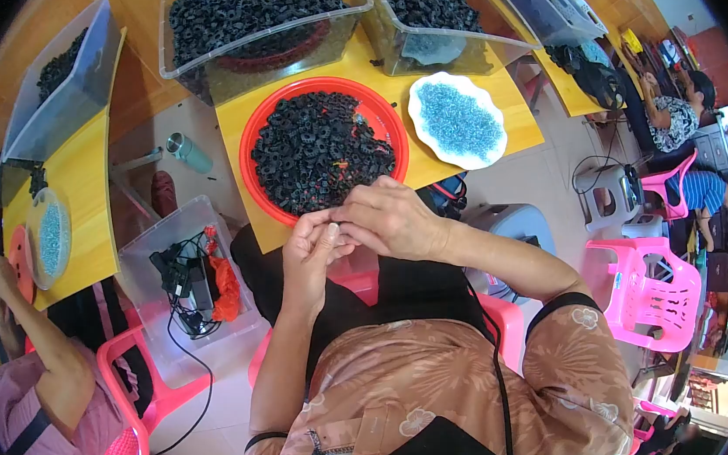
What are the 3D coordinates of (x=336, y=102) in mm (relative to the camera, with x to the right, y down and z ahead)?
(-43, -197, 395)

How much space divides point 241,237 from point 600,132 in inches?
77.95

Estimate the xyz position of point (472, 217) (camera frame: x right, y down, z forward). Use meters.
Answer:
(0.391, -0.041, 0.925)

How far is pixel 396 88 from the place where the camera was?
43.4 centimetres

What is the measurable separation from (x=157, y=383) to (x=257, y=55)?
2.593 feet

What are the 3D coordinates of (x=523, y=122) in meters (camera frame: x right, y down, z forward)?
(0.340, -0.231, 0.475)

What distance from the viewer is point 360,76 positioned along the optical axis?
0.438 m

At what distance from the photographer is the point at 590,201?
1.046 metres

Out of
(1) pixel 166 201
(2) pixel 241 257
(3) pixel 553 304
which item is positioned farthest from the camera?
(1) pixel 166 201

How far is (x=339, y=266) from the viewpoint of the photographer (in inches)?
33.57

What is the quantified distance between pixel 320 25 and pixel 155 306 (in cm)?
69.8

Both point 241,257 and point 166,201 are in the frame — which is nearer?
point 241,257

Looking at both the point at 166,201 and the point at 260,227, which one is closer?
the point at 260,227

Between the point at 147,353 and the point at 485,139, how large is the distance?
0.905 metres

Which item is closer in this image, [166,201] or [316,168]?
[316,168]

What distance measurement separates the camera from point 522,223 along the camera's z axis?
2.277 ft

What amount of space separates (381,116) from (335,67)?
151mm

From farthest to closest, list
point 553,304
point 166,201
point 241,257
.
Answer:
point 166,201 → point 241,257 → point 553,304

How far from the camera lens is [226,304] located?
0.557 m

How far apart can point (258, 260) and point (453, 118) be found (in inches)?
16.57

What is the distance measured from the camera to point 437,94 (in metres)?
0.407

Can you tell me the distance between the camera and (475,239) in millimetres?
300

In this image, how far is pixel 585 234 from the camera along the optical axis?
115.6 centimetres
